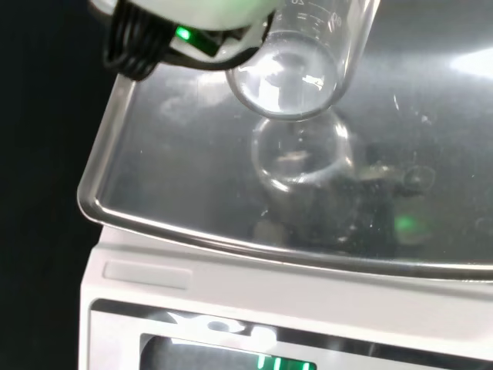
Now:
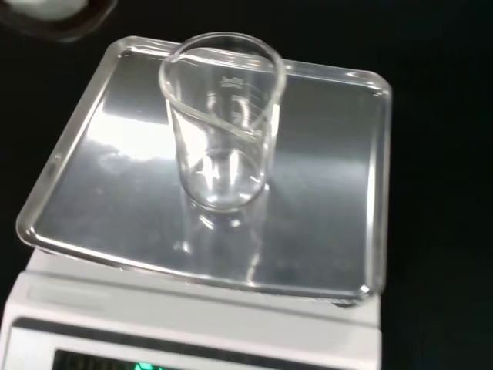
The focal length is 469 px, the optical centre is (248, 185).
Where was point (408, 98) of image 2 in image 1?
out of view
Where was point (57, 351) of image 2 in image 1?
[144, 337]
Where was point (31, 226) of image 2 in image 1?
[94, 196]
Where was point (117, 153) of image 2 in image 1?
[182, 98]
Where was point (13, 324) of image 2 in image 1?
[91, 308]
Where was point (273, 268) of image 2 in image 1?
[388, 237]
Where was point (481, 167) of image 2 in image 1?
out of view
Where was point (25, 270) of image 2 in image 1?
[97, 244]
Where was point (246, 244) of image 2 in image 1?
[353, 206]
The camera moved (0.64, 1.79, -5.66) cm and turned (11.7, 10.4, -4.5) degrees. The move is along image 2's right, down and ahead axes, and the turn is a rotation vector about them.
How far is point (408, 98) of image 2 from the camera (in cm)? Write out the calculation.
Match in image 1: out of view, so can't triangulate
Estimated depth ≈ 34.4 cm
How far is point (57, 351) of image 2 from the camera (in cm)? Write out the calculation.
Match in image 1: (144, 337)
Lens distortion: small
With the camera's turn undone = (144, 337) rotated by (-11.7, -10.4, 4.5) degrees = (16, 453)
Shift in y = 453 - 351 = 102 px
Pixels from centre = 453 - 185 = 268 px
Depth = (focal length × move down - pixels from centre × move ahead) / shift = (469 × 1.79 - 268 × (-5.66)) / 102 = (839.51 - (-1516.88)) / 102 = 2356.39 / 102 = 23.1 cm
